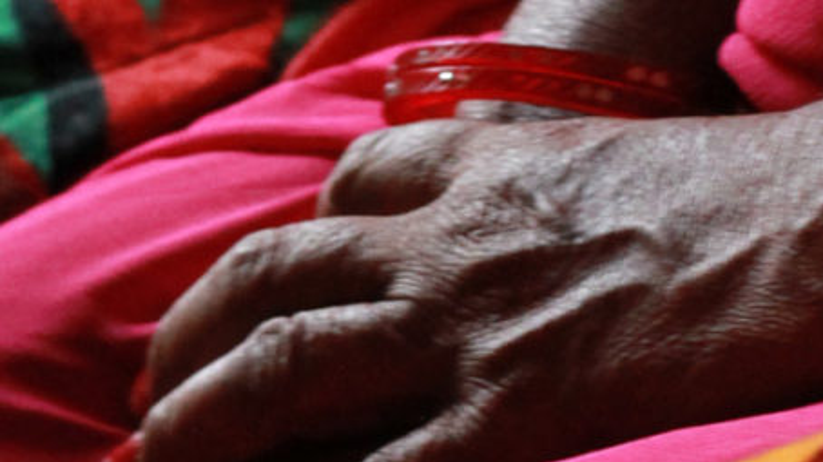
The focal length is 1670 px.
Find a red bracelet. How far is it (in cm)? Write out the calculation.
Pixel: (530, 80)
Endpoints: (388, 77), (697, 87)
Span in the image = sqrt((697 - 388)^2 + (87 - 77)^2) = 309 px
Real span ≈ 6.2 cm
Depth = focal length * real span / span in the image = 1670 * 6.2 / 309 = 33.5 cm
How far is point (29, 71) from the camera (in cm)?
39.9
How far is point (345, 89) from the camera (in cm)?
39.1
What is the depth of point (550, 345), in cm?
28.8
